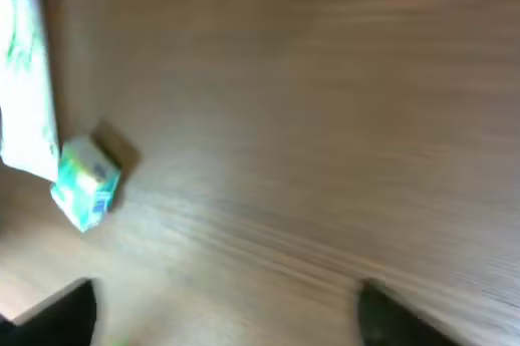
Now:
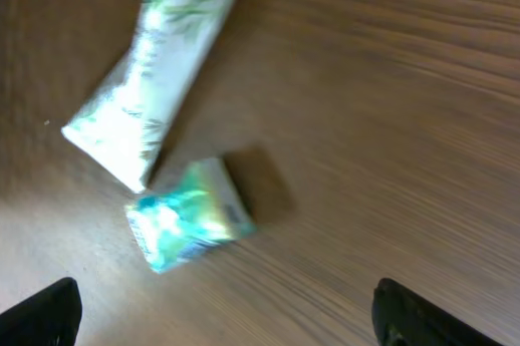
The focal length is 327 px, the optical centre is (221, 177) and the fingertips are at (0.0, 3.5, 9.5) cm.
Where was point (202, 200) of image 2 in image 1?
[74, 165]
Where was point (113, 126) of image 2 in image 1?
[24, 141]
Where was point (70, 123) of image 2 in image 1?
[0, 148]
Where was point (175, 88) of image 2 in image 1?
[43, 93]
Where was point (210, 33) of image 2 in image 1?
[40, 51]
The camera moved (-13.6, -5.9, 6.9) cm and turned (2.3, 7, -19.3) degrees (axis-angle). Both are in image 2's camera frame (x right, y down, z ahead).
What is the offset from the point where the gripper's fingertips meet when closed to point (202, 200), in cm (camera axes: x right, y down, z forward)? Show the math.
Match in image 1: (74, 165)
Lens distortion: small
Without the rotation = (74, 165) rotated by (-2.3, -7, 19.3) degrees = (35, 120)
Parallax in x = 35 − 202 = -167 px
Pixels from centre = 35 − 221 = -186 px
Depth = (focal length × move right − pixels from centre × move ahead) / parallax = (327 × (-13.6) − (-186) × 6.9) / (-167) = (-4447.2 − (-1283.4)) / (-167) = -3163.8 / (-167) = 18.9 cm
Right of the camera = (x − centre x) × depth / focal length = (202 − 221) × 18.9 / 327 = -1.1 cm
Down from the camera = (y − centre y) × depth / focal length = (200 − 177) × 18.9 / 327 = 1.3 cm
Offset = (right, down, depth) − fingertips = (-1.1, 1.3, 18.9) − (0.0, 3.5, 9.5) = (-1.1, -2.2, 9.4) cm
Between the fingers? no
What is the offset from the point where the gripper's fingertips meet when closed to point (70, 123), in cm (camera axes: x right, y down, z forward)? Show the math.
Match in image 1: (0, 148)
Lens distortion: small
Without the rotation = (0, 148) rotated by (-2.3, -7, 19.3) degrees = (-38, 74)
Parallax in x = -38 − 70 = -108 px
Pixels from centre = -38 − 221 = -259 px
Depth = (focal length × move right − pixels from centre × move ahead) / parallax = (327 × (-13.6) − (-259) × 6.9) / (-108) = (-4447.2 − (-1787.1)) / (-108) = -2660.1 / (-108) = 24.6 cm
Right of the camera = (x − centre x) × depth / focal length = (70 − 221) × 24.6 / 327 = -11.4 cm
Down from the camera = (y − centre y) × depth / focal length = (123 − 177) × 24.6 / 327 = -4.1 cm
Offset = (right, down, depth) − fingertips = (-11.4, -4.1, 24.6) − (0.0, 3.5, 9.5) = (-11.4, -7.6, 15.1) cm
Between the fingers? no
